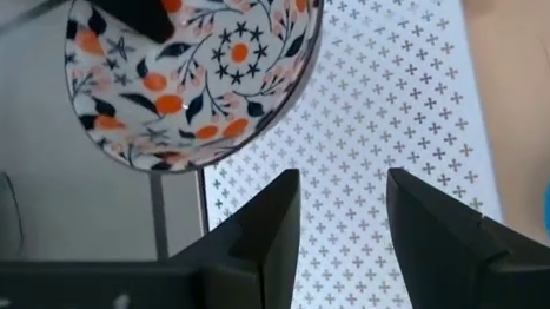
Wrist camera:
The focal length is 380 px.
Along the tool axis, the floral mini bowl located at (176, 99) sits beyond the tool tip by 0.08 metres.
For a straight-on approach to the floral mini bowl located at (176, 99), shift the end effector 0.08 metres to the left and 0.00 metres up.
